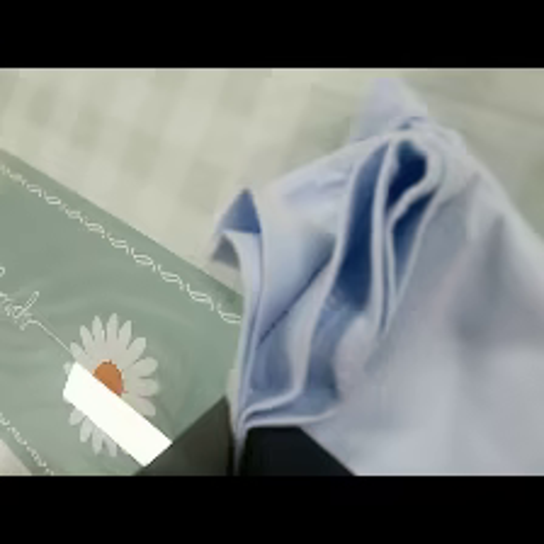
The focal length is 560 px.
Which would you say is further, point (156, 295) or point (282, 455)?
point (156, 295)

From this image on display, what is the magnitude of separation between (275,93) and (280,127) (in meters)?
0.026

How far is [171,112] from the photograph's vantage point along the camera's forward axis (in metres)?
0.439

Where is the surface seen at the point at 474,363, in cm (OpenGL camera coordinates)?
(12.8, -3.3, -29.9)

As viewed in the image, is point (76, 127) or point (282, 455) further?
point (76, 127)

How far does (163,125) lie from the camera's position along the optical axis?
0.442m

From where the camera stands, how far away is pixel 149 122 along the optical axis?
1.478 ft

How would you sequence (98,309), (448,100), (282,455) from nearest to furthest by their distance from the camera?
(282,455) → (448,100) → (98,309)

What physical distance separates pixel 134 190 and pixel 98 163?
0.054 m

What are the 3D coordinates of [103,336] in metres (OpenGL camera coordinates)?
(-0.112, -0.029, -0.468)

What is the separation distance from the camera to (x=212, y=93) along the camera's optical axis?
1.378 ft

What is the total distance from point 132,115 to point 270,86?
0.424 ft

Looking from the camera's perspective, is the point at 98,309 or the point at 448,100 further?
the point at 98,309

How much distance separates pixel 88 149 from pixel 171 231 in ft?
0.414

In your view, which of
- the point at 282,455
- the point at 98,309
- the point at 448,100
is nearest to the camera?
the point at 282,455

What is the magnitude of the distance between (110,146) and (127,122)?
2.6 cm

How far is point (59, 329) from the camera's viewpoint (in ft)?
1.637

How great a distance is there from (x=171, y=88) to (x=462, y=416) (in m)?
0.322

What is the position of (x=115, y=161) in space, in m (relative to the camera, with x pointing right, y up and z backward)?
(-0.101, 0.118, -0.467)

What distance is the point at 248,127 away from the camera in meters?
0.403

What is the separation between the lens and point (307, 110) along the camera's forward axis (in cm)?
37.4

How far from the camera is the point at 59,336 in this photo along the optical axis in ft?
1.636

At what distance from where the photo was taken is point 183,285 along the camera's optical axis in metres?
0.421
